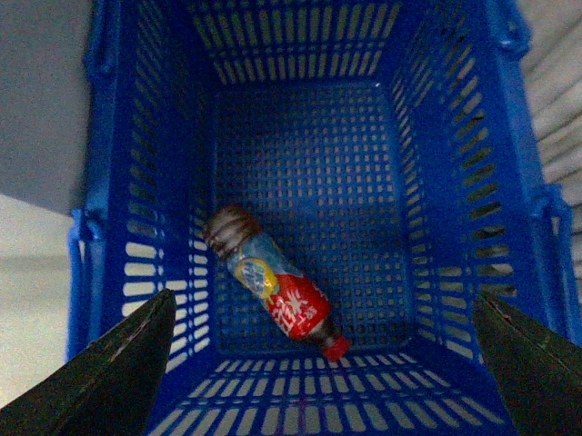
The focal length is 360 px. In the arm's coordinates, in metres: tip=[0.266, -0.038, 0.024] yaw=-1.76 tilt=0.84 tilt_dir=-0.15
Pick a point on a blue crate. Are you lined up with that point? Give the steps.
Blue crate: pixel (365, 124)
Going straight down, the gripper lands at: (308, 330)
Gap right in the image: about 0.080 m
Gap up in the image: about 0.278 m
Image right, in the arm's axes = (cos(yaw), sin(yaw)) = (cos(-1.76), sin(-1.76)) = (-0.188, -0.982)
Image up, in the arm's axes = (-sin(yaw), cos(yaw)) = (0.982, -0.188)
Move = gap right * image right + gap up * image up = 0.080 * (-0.188, -0.982) + 0.278 * (0.982, -0.188) = (0.258, -0.131) m
Goal = tip + move = (0.266, -0.038) + (0.258, -0.131) = (0.524, -0.169) m
Length of the move = sqrt(0.258^2 + (-0.131)^2) = 0.289 m
Lined up (within 0.02 m)? 0.289 >= 0.02, so no
